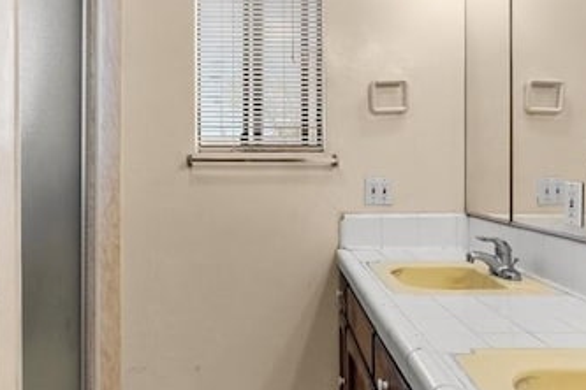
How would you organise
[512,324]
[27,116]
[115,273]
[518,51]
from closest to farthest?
[512,324] < [27,116] < [518,51] < [115,273]

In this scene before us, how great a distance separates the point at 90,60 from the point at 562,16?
1.61 meters

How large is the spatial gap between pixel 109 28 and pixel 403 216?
1455mm

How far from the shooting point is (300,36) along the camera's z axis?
2239 mm

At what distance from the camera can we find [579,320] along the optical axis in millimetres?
1234

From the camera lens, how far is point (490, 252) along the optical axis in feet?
6.84

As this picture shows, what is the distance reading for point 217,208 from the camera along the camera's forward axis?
7.36 feet

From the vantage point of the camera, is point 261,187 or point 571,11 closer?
point 571,11

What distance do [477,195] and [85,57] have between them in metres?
1.65

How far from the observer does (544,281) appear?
1.65 m

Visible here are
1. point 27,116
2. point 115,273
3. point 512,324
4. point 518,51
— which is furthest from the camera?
point 115,273

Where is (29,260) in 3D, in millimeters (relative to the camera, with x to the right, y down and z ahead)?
(-753, 184, 1454)

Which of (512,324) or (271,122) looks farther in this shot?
(271,122)

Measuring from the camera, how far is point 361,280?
163 centimetres

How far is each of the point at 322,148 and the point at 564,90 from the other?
0.98 m

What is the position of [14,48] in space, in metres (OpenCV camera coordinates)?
(-0.67, -0.35, 1.19)

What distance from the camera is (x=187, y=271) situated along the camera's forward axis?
7.42 ft

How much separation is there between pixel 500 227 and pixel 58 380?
1.65 meters

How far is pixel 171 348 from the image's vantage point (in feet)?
7.48

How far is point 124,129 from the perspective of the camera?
2184mm

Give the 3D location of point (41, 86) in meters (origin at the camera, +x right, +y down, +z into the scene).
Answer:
(-0.76, -0.33, 1.50)

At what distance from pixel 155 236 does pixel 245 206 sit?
41 cm

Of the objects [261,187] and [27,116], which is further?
[261,187]
